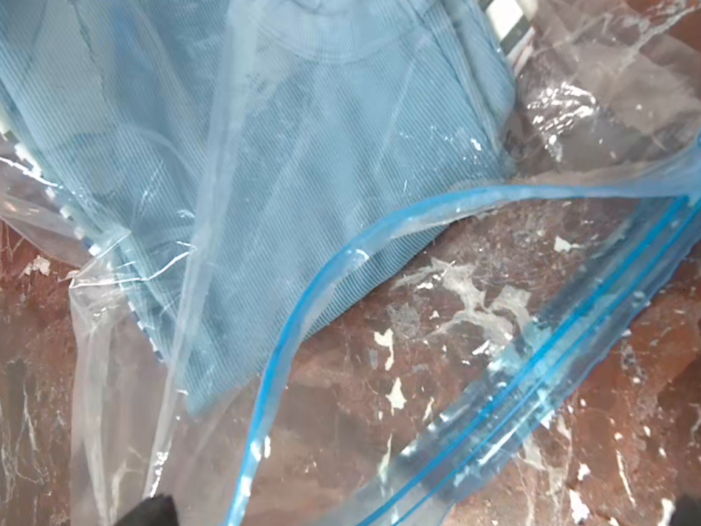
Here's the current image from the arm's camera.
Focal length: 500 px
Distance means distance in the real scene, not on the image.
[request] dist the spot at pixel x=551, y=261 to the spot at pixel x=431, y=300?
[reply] about 5.5 cm
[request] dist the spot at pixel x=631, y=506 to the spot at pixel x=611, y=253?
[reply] about 8.0 cm
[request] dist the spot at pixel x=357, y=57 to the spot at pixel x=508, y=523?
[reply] about 18.0 cm
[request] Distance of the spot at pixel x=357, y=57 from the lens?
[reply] about 20.5 cm
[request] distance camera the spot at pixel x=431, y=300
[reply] about 21.6 cm
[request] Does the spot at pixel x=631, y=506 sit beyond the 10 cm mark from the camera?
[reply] yes
